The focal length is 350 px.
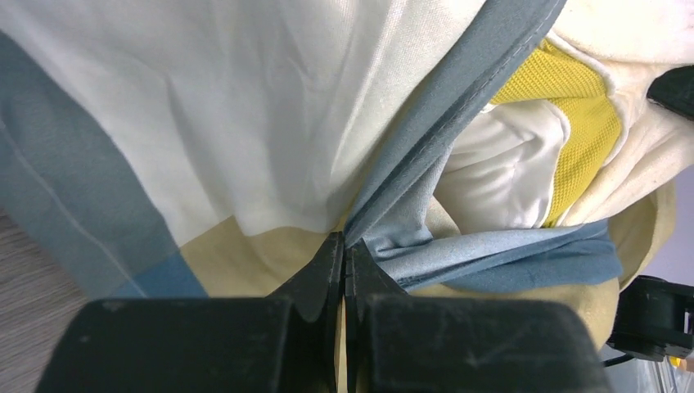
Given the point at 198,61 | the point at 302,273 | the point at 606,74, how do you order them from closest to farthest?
1. the point at 302,273
2. the point at 198,61
3. the point at 606,74

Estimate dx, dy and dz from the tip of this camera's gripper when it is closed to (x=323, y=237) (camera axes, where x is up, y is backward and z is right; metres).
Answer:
(0.001, -0.004, -0.008)

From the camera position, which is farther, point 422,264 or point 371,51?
point 422,264

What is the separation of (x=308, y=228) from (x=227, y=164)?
4.3 cm

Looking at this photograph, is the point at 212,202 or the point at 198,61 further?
the point at 212,202

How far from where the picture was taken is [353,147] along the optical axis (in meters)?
0.129

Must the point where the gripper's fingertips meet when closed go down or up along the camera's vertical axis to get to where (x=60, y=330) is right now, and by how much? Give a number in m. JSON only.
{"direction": "down", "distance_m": 0.051}

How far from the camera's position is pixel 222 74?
0.130 meters

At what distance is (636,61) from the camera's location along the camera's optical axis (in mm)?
159

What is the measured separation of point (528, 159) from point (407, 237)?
0.063m

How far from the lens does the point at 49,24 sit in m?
0.119

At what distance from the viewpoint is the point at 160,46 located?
0.414 ft

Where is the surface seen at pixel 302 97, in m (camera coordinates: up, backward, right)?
(0.036, -0.126, -0.016)

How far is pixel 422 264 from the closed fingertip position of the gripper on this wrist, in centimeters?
3.5

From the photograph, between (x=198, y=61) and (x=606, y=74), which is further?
(x=606, y=74)

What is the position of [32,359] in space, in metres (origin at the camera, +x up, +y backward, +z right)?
(-0.081, -0.177, -0.158)

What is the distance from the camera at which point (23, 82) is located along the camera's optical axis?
126 millimetres

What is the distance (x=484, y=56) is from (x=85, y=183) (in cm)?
16.0

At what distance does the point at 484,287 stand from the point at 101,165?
0.170 metres

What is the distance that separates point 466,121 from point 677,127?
14.0cm

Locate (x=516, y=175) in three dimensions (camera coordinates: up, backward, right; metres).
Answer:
(0.010, -0.156, 0.075)

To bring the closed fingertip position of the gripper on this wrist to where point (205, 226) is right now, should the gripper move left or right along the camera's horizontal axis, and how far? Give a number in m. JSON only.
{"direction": "left", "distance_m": 0.063}

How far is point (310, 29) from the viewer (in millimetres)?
113

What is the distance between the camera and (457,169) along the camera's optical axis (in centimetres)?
15.7

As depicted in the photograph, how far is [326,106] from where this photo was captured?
0.408 feet

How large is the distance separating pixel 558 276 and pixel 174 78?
7.21 inches

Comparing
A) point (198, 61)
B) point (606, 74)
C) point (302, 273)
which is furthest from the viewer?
point (606, 74)
